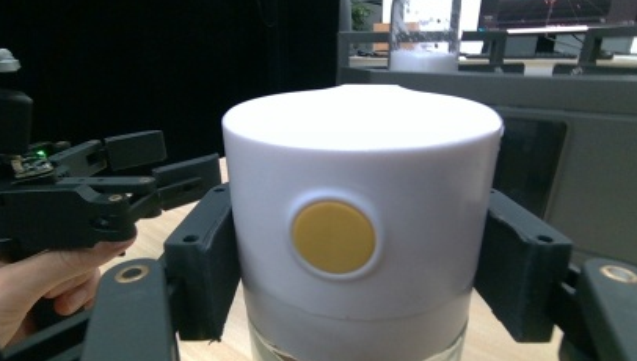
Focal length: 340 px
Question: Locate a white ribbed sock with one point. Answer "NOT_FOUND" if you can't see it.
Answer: NOT_FOUND

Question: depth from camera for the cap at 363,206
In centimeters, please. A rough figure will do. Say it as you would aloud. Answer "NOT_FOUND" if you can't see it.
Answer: six centimetres

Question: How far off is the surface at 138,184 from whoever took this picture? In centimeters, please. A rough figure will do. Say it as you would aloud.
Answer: seventeen centimetres

